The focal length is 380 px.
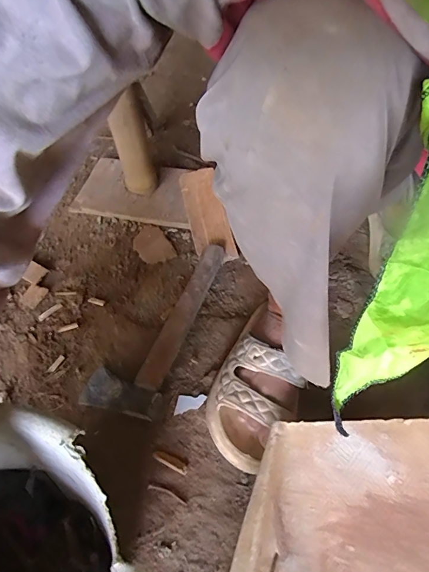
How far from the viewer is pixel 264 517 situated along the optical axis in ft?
1.222

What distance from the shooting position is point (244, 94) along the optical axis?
190 millimetres

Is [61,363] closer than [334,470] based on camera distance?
No

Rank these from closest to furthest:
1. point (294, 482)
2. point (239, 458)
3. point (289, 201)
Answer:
point (289, 201) < point (294, 482) < point (239, 458)

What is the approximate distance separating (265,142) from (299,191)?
32mm

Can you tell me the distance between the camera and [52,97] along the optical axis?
7.92 inches

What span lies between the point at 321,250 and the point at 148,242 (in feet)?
1.710

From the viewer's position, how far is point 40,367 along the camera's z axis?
0.568 m

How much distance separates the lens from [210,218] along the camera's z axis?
717 mm

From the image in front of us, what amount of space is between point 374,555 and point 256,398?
18.2 cm

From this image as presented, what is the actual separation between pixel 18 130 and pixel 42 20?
0.053m

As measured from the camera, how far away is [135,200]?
0.782 metres

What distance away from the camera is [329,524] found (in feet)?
1.260

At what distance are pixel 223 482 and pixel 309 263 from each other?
32.8cm

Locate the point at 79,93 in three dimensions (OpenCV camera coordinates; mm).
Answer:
(-75, -107, 211)

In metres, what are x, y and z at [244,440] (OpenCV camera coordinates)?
(0.038, 0.189, 0.476)

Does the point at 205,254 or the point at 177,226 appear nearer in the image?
the point at 205,254

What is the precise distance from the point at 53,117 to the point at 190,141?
33.11 inches

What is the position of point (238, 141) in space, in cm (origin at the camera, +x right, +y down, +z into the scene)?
(1.3, -7.7, 20.1)

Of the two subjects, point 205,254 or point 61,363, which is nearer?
point 61,363

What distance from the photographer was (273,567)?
37.0 cm

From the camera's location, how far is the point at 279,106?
0.182 metres

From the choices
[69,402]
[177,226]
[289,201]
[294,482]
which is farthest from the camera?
[177,226]
